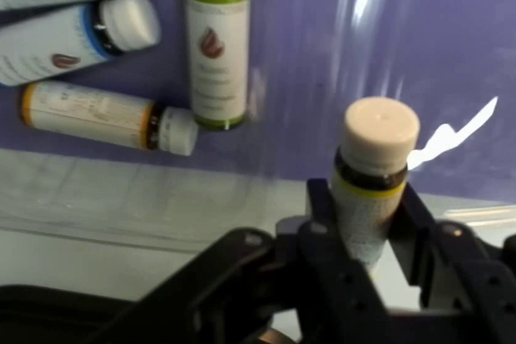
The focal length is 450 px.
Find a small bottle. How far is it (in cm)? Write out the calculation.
Position in the image: (65, 40)
Opposite edges: (58, 10), (74, 69)
Apparent size = sqrt((74 - 58)**2 + (69 - 10)**2) = 61 px
Physical size ~ 2.3 cm
Depth = focal length * physical size / apparent size = 450 * 2.3 / 61 = 17.0 cm
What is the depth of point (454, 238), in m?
0.124
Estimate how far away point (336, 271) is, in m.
0.100
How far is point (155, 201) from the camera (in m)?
0.260
